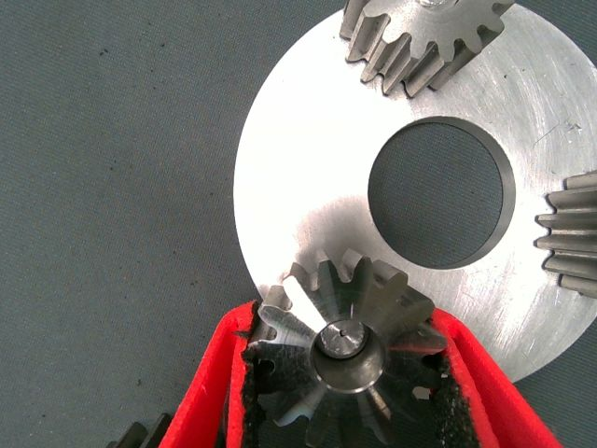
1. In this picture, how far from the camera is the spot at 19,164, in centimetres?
In this image, the depth of the spot at 19,164 is roughly 12.2 cm.
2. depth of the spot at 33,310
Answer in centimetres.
The range from the camera to the spot at 33,310 is 12.3 cm.
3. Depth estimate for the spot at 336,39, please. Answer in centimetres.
From the lens, the spot at 336,39 is about 12.1 cm away.
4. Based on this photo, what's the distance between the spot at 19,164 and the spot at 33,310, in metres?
A straight line from the spot at 19,164 to the spot at 33,310 would be 0.050 m long.
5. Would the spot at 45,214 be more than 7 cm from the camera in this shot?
yes
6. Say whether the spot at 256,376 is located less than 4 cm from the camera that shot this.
no
